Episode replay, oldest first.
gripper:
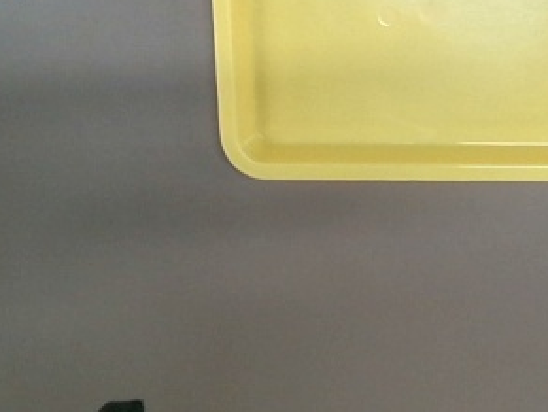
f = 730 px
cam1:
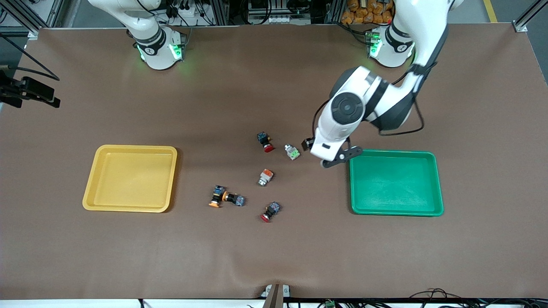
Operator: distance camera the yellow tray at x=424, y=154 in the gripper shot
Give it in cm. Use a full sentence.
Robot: The yellow tray at x=424, y=154 in the gripper shot lies at roughly 60.2 cm from the camera.
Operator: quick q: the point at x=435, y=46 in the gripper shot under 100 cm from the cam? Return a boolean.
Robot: true
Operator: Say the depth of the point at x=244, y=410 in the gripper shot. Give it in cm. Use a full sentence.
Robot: The camera sees the point at x=244, y=410 in the gripper shot at a depth of 72.4 cm.
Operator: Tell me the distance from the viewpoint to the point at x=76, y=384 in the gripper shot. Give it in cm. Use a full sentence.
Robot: The point at x=76, y=384 in the gripper shot appears at a camera distance of 75.2 cm.
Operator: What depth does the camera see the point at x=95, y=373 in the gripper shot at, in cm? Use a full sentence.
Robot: From the look of it, the point at x=95, y=373 in the gripper shot is 74.4 cm from the camera.
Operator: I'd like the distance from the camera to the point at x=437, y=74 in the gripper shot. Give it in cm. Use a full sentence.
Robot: From the lens, the point at x=437, y=74 in the gripper shot is about 59.0 cm away.
